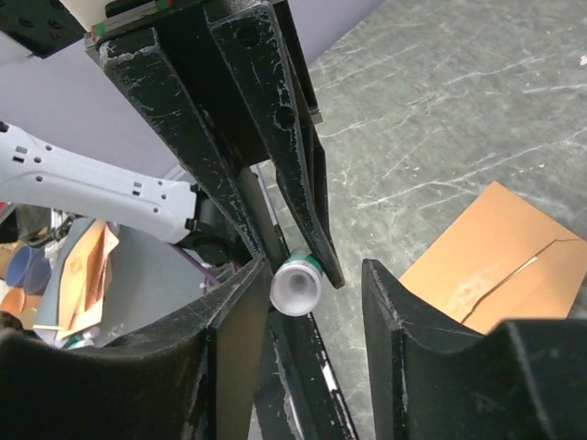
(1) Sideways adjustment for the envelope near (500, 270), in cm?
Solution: 17.9 right
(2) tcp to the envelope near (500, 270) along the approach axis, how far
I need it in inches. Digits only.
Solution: 5.6
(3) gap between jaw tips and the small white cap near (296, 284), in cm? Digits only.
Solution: 1.1
